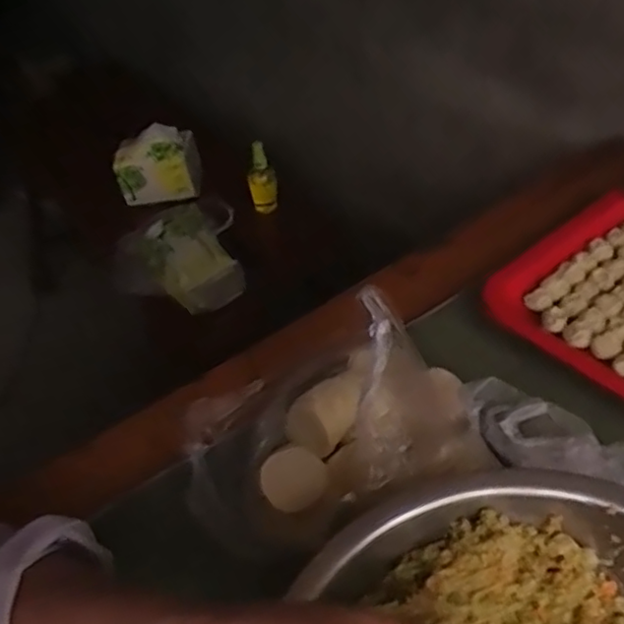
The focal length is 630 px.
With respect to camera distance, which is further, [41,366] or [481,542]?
[41,366]

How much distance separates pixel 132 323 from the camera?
1657 millimetres

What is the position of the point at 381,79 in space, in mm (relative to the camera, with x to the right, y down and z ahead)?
(120, -401, 1089)

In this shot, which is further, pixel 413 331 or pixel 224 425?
pixel 413 331

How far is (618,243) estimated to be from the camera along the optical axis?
59.4cm

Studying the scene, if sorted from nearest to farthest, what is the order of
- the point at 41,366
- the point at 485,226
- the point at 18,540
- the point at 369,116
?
the point at 18,540 → the point at 485,226 → the point at 369,116 → the point at 41,366

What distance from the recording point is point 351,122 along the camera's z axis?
113.2 cm

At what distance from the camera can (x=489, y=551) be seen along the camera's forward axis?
346 mm

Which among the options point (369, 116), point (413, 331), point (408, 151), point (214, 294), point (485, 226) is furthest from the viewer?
point (408, 151)

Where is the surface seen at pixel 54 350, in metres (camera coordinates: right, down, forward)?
(-0.686, 0.104, 1.683)

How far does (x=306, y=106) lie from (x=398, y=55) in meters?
0.182

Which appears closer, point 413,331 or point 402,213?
point 413,331

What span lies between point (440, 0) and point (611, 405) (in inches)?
30.84

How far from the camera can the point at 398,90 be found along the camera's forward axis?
3.670 feet

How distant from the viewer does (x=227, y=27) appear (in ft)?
2.596

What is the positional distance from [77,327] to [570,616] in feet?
5.046

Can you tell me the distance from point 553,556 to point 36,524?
0.280m

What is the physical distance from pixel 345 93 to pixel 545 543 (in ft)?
2.844

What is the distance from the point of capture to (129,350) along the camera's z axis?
1729 millimetres

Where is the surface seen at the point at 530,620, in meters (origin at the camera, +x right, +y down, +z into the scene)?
(0.123, 0.174, 0.356)

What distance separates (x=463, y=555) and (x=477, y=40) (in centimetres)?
100.6

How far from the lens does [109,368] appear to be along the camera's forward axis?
1.681 meters

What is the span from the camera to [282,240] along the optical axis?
1322mm
